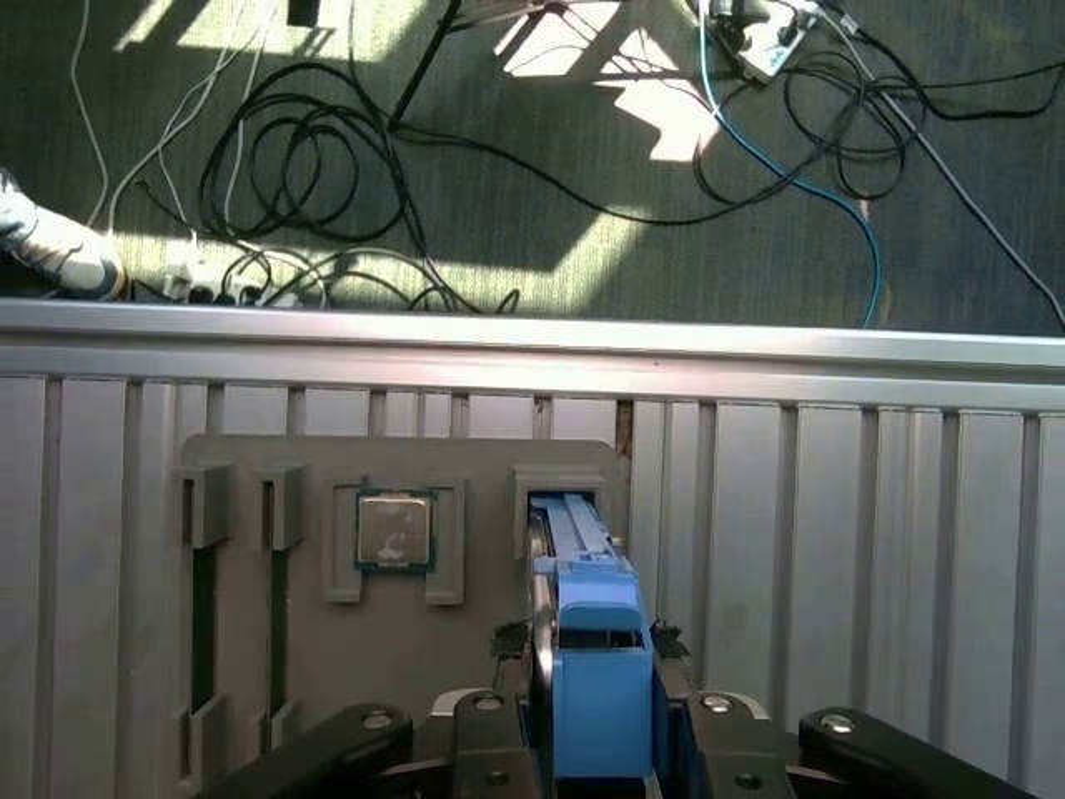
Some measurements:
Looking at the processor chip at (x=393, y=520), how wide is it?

around 3.4 cm

